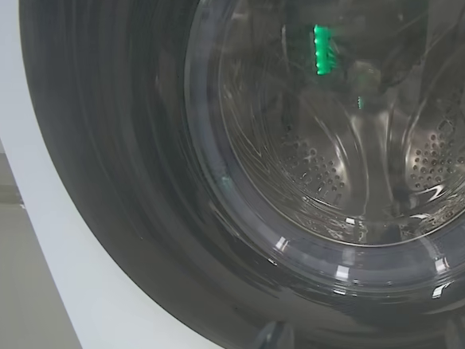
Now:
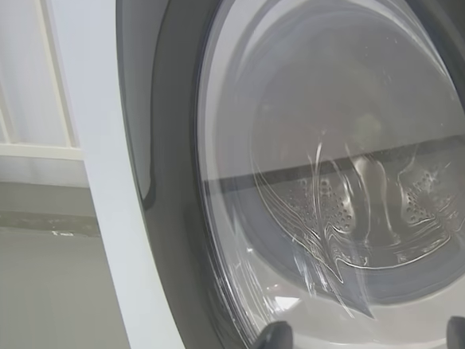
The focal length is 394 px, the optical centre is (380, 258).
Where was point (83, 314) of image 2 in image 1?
[51, 298]
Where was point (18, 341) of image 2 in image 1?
out of view
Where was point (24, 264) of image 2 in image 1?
out of view
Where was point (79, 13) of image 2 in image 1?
out of view
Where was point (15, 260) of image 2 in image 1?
out of view
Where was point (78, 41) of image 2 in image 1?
out of view
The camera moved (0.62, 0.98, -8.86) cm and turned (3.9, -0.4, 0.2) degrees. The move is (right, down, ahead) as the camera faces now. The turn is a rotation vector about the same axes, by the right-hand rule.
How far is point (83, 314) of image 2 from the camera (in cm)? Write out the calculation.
In image 1: (51, 298)
Lens distortion: too large to triangulate
Estimated depth ≈ 84.9 cm
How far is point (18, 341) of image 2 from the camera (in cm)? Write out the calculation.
In image 1: out of view, so can't triangulate
Estimated depth ≈ 75.7 cm
